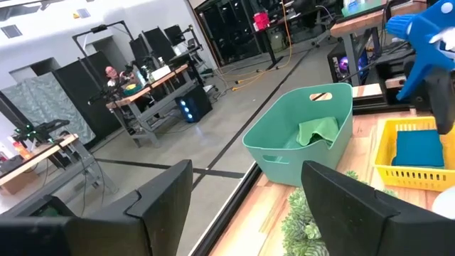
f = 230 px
The basket at (280, 155), left or right of the fingertips, and how much? Give it in cm. Roughly is fine.
Answer:
9 right
Along the line the hand is pointing, how far ahead of the fingertips does the basket at (280, 155) lie? Give it in cm. Roughly is fine.
Answer:
30
